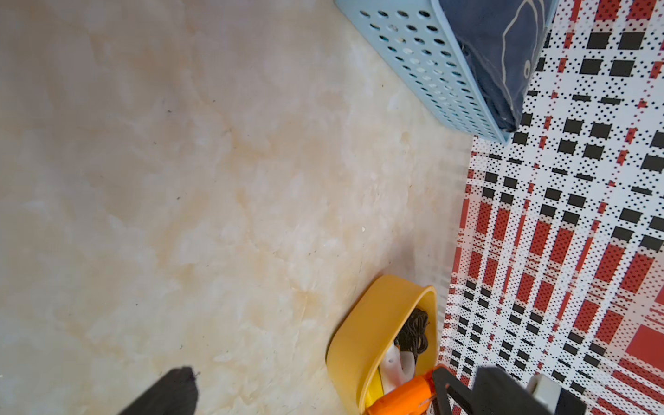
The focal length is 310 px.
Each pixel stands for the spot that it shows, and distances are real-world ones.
Query: Please give distance of pixel (557, 167) from pixel (500, 106). Round it. Reply in plain English.
Result: It comes to 29 cm.
Query: Give me the range from the camera to pixel (222, 199). Round it. Reply in plain English.
Result: It's about 21 cm away.
Query: Please tell me the depth of pixel (284, 59) as seen from the camera. Round it. Reply in plain English.
Result: Pixel (284, 59) sits about 21 cm away.
Query: Depth of pixel (557, 167) from the viewer? Round it. Reply in plain English.
Result: Roughly 51 cm.
Query: Is it more than 60 cm from the camera to pixel (500, 106)? Reply YES or NO.
Result: NO
Query: So which is further, pixel (251, 90) or pixel (466, 378)? Reply in plain English.
Result: The more distant is pixel (466, 378).
